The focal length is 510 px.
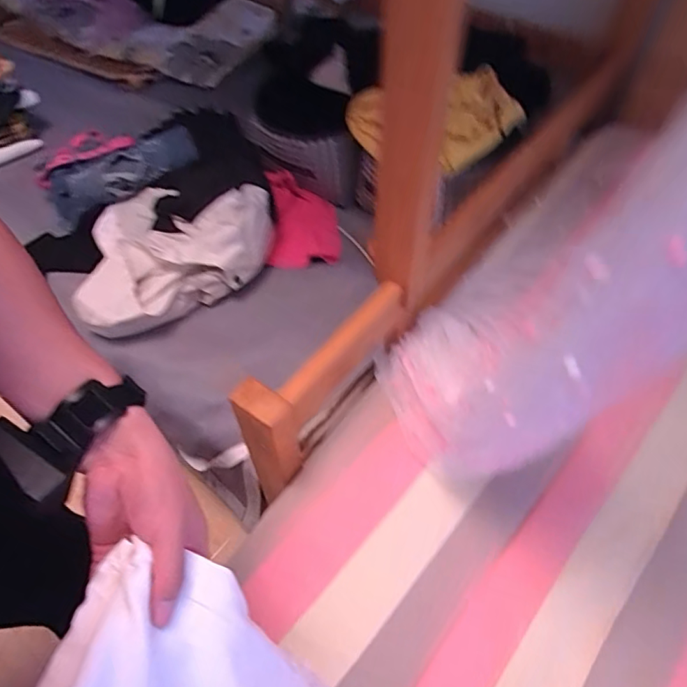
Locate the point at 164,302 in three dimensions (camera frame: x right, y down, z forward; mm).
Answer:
(-327, -76, 932)

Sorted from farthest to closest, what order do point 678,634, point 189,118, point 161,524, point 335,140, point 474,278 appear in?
1. point 189,118
2. point 335,140
3. point 474,278
4. point 678,634
5. point 161,524

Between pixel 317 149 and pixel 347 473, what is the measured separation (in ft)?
2.19

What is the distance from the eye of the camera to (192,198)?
3.425 ft

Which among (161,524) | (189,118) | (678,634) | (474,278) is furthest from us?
(189,118)

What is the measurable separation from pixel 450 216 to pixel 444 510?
1.864ft

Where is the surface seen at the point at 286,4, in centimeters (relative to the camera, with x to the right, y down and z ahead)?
(-16.2, -97.4, 147.9)

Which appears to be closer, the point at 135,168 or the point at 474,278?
the point at 474,278

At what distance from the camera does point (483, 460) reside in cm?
61.6

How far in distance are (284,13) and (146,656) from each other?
1.67 m

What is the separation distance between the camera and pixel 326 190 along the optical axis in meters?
1.11

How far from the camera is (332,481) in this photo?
0.74m

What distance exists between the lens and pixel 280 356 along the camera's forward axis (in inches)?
36.74

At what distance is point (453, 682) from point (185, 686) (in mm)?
398

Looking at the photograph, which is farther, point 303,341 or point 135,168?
point 135,168

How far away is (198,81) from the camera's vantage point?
140.7 cm

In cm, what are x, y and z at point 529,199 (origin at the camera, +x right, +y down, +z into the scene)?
(38.8, -29.9, 106.3)

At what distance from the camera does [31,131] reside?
51.22 inches

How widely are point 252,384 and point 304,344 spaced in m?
0.33

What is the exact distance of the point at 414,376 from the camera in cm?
79.4

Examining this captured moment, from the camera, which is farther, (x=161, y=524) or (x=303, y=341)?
(x=303, y=341)

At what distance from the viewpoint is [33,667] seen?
0.97m

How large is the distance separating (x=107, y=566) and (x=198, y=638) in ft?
0.26
